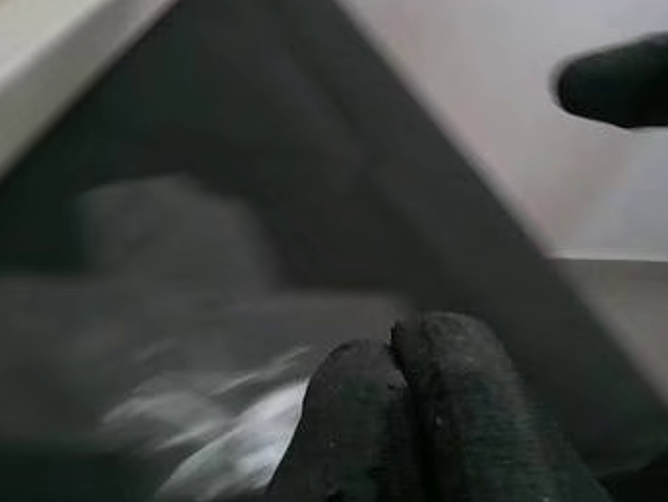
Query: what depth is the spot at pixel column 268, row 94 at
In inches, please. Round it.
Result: roughly 13 inches
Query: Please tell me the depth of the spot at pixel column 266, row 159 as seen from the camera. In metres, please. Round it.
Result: roughly 0.29 metres
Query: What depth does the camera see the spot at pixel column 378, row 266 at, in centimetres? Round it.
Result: roughly 27 centimetres
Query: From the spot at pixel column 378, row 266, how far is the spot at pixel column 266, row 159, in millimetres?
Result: roughly 62 millimetres
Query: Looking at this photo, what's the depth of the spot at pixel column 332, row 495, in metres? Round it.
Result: roughly 0.06 metres
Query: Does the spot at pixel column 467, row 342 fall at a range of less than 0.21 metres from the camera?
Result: yes
